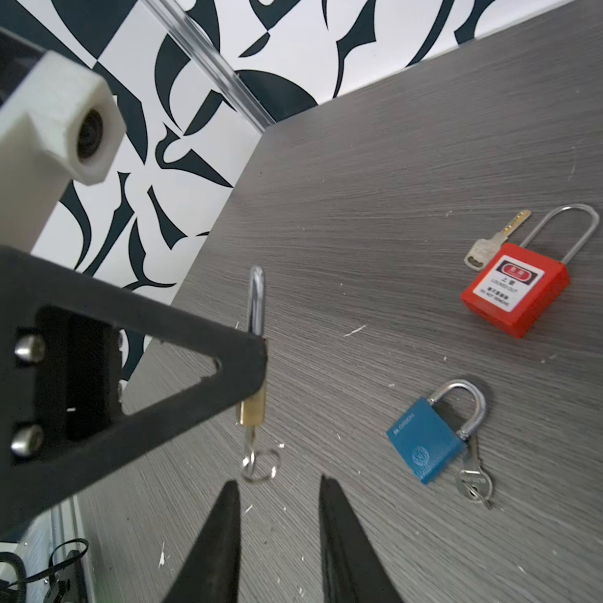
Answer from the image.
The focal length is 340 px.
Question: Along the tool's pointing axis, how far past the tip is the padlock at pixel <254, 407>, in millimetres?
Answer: 22 millimetres

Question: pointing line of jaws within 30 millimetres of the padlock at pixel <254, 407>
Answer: Yes

